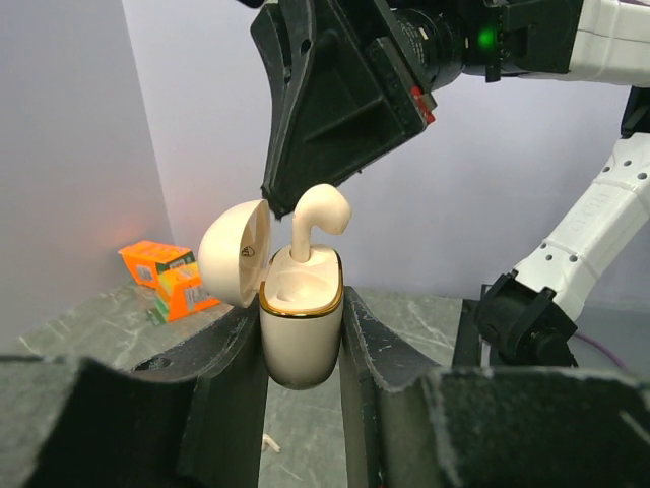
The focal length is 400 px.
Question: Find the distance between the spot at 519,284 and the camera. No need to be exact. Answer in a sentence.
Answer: Its depth is about 0.41 m.

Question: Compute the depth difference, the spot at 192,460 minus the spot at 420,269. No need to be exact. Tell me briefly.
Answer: Around -0.70 m, I think.

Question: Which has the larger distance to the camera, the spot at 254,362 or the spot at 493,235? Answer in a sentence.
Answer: The spot at 493,235 lies farther out.

